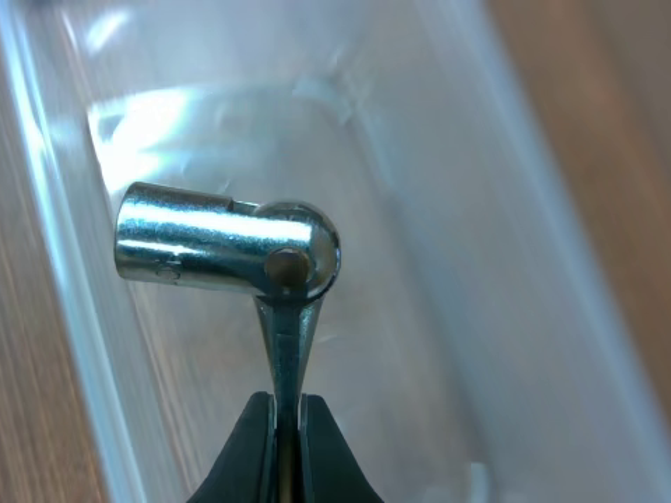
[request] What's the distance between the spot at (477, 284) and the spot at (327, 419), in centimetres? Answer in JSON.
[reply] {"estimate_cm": 22.5}
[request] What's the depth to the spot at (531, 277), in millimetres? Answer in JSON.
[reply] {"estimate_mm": 301}
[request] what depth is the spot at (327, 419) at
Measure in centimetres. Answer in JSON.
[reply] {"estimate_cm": 7.9}
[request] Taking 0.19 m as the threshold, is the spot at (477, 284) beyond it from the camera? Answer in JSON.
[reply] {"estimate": true}
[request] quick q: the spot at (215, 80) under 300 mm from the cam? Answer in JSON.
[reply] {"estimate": true}
